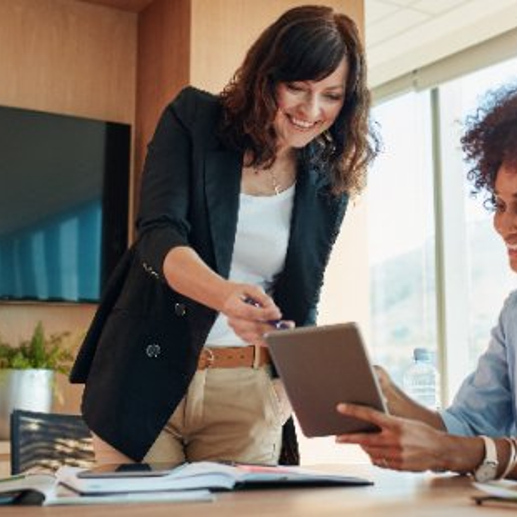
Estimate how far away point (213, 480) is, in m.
1.080
